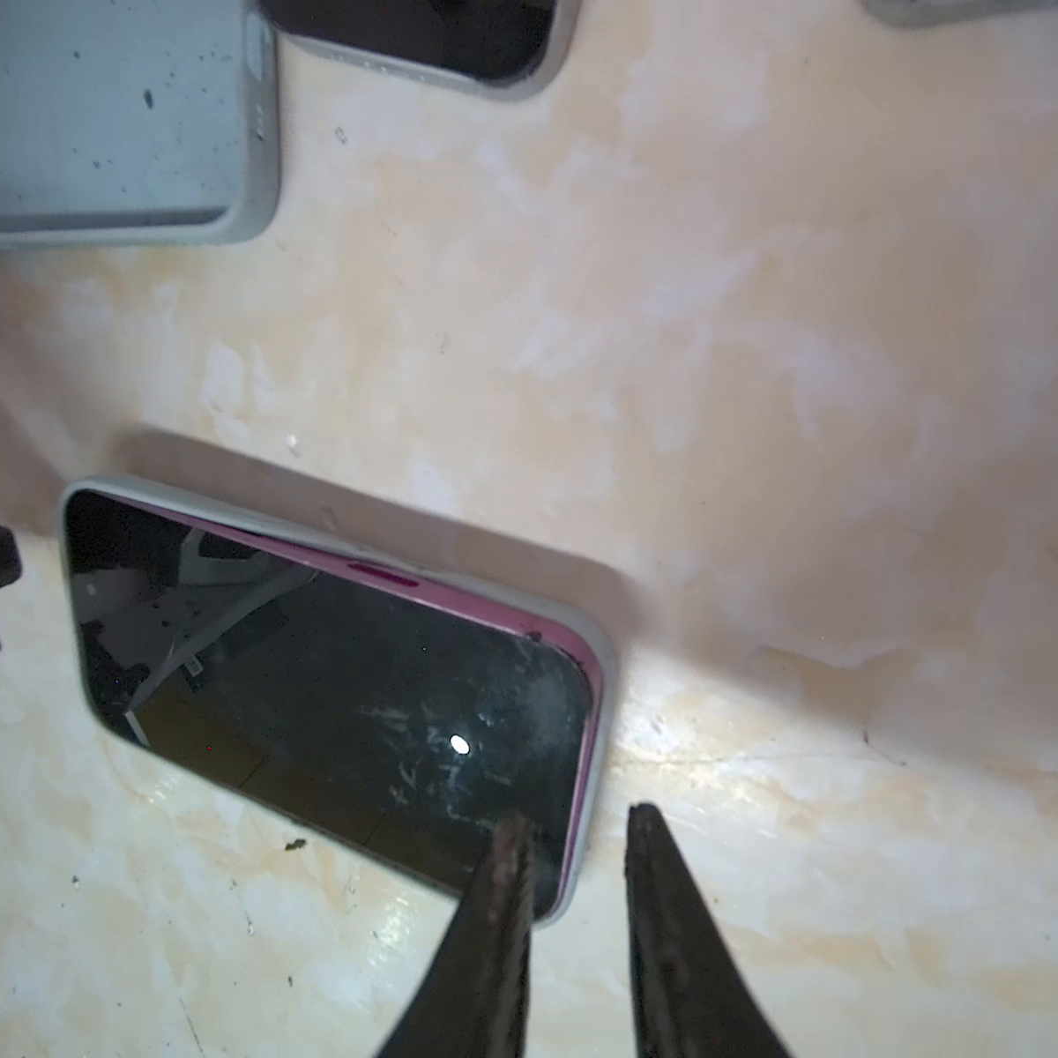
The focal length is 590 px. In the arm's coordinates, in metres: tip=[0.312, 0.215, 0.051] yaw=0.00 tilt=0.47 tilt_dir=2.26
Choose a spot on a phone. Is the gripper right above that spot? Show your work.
Phone: at (319, 676)
Going straight down, the gripper lands at: (623, 724)
Offset right in the picture ≈ -0.072 m
Offset up in the picture ≈ 0.006 m
Picture right, in the arm's axes = (cos(yaw), sin(yaw)) = (cos(0.00), sin(0.00)) = (1.000, 0.000)
Picture up, in the arm's axes = (-sin(yaw), cos(yaw)) = (0.000, 1.000)
Move = offset right · picture right + offset up · picture up = -0.072 · (1.000, 0.000) + 0.006 · (0.000, 1.000) = (-0.072, 0.006) m
Goal = tip + move = (0.312, 0.215) + (-0.072, 0.006) = (0.240, 0.221) m
Distance to move = √((-0.072)² + 0.006²) = 0.072 m
Lined up (within 0.02 m)? 0.072 ≥ 0.02, so no
